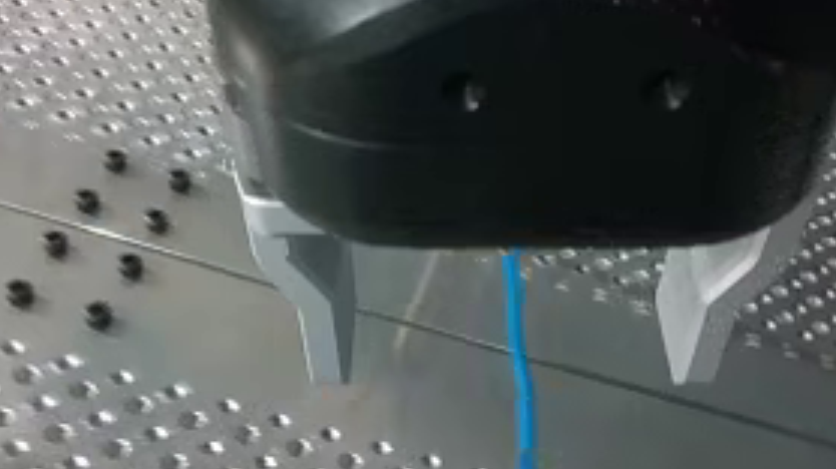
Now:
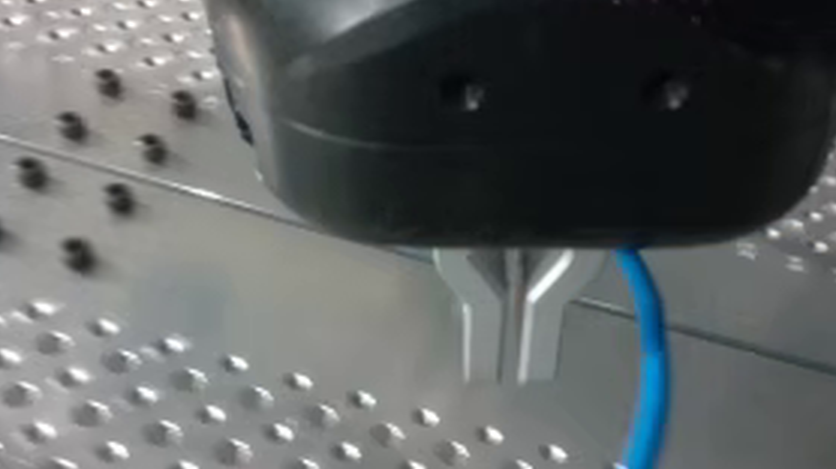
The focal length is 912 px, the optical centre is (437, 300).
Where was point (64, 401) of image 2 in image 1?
[94, 437]
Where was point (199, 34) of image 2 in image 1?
[189, 115]
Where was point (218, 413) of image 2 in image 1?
[218, 446]
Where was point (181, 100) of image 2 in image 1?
[179, 177]
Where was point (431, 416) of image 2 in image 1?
[386, 447]
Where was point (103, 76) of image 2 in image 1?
[112, 156]
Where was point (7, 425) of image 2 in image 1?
[53, 456]
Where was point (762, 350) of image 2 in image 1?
[646, 390]
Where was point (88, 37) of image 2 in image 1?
[94, 117]
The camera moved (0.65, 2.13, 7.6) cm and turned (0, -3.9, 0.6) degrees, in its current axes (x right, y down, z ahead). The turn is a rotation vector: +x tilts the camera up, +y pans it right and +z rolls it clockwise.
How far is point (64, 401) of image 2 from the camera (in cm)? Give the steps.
Match in image 1: (94, 437)
Lens distortion: small
Without the rotation = (94, 437) rotated by (0, 3.9, -0.6) degrees = (165, 437)
Shift in x = 165 − 64 = 101 px
Pixels from centre = 165 − 437 = -272 px
Depth = (focal length × move right − pixels from centre × move ahead) ÷ shift = (912 × 0.65 − (-272) × 7.6) ÷ 101 = (592.8 − (-2067.2)) ÷ 101 = 2660 ÷ 101 = 26.3 cm
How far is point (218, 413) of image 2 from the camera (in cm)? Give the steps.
Match in image 1: (218, 446)
Lens distortion: small
Without the rotation = (218, 446) rotated by (0, 3.9, -0.6) degrees = (284, 446)
Shift in x = 284 − 218 = 66 px
Pixels from centre = 284 − 437 = -153 px
Depth = (focal length × move right − pixels from centre × move ahead) ÷ shift = (912 × 0.65 − (-153) × 7.6) ÷ 66 = (592.8 − (-1162.8)) ÷ 66 = 1755.6 ÷ 66 = 26.6 cm
